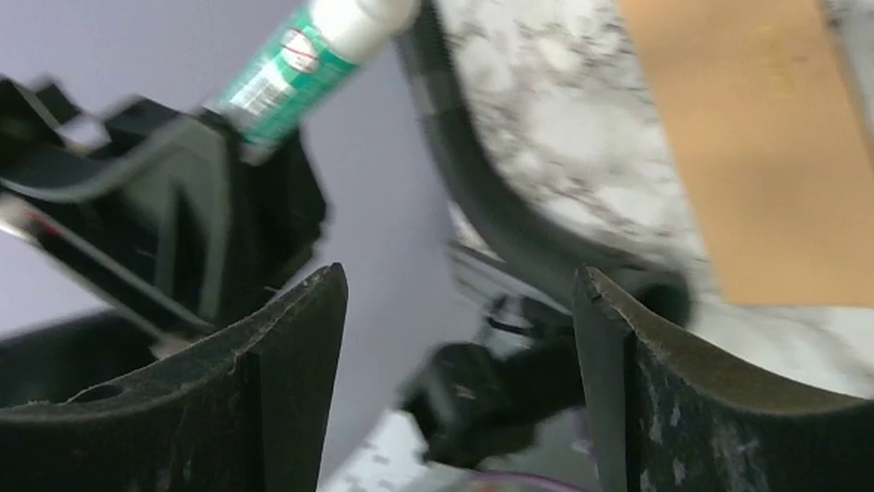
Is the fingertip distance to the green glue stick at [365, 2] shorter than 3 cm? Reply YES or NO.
NO

